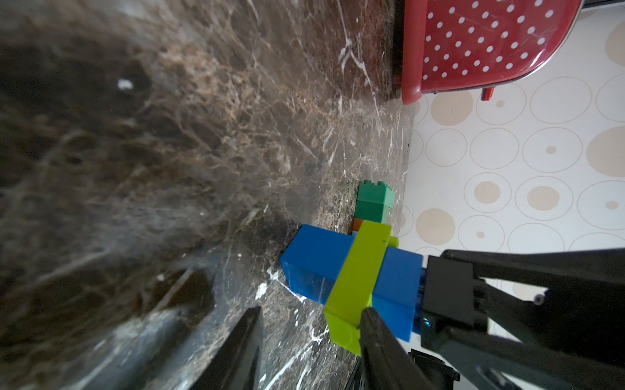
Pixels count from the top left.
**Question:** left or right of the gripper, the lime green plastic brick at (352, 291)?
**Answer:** Confirmed: right.

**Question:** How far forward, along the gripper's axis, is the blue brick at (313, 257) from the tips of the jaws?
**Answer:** It's 3.8 centimetres.

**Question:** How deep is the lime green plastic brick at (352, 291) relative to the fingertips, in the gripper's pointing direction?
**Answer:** The lime green plastic brick at (352, 291): 1.5 centimetres.

